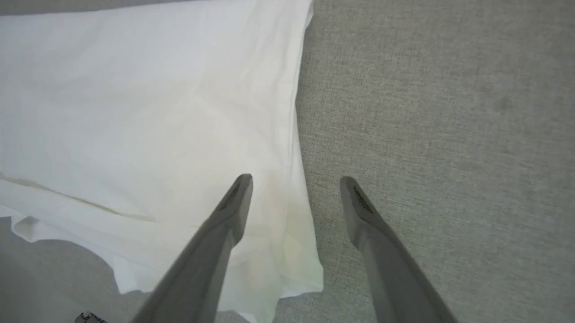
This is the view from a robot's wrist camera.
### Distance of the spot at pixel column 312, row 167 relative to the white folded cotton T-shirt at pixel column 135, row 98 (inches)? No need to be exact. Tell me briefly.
approx 6 inches

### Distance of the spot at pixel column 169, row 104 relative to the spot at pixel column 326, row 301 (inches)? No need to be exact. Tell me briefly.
approx 7 inches

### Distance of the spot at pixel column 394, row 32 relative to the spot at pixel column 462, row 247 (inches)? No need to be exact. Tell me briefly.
approx 5 inches

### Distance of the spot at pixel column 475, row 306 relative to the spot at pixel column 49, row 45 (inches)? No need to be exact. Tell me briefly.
approx 15 inches

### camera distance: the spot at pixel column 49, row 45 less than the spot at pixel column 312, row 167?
nope

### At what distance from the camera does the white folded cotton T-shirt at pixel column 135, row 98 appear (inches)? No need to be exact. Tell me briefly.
Roughly 7 inches from the viewpoint.

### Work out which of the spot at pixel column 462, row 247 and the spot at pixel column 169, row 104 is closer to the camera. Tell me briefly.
The spot at pixel column 462, row 247 is closest.

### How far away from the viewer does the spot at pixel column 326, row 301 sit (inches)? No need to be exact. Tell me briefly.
About 5 inches from the camera.

